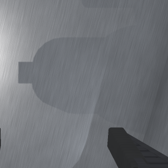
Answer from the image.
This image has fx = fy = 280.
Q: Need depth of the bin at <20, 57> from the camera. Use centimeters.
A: 27.5 cm
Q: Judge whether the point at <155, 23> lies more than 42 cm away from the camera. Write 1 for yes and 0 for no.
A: 0
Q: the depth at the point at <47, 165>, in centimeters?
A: 30.3 cm
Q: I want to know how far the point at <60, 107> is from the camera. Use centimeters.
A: 29.6 cm
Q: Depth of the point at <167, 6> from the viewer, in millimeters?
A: 307 mm
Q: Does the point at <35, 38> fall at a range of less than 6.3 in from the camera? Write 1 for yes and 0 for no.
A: 0
